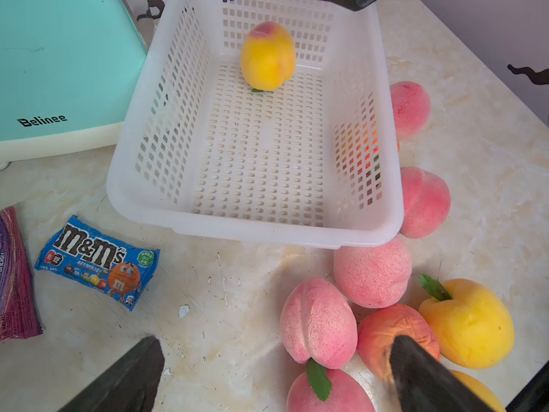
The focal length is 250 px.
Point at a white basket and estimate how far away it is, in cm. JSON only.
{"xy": [232, 162], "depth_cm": 33.3}
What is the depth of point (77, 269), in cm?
25.7
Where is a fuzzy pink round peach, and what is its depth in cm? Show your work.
Pixel: (318, 322)
Opposite edges: (280, 315), (356, 329)
Size in pixels = sqrt((356 - 280)^2 + (329 - 315)^2) = 77 px
Actual size ≈ 7.1 cm
Distance = focal length * actual size / size in pixels = 250 * 7.1 / 77 = 23.1 cm
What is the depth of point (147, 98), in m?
0.240
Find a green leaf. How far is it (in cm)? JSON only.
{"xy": [318, 379], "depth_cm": 20.6}
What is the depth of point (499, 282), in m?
0.328
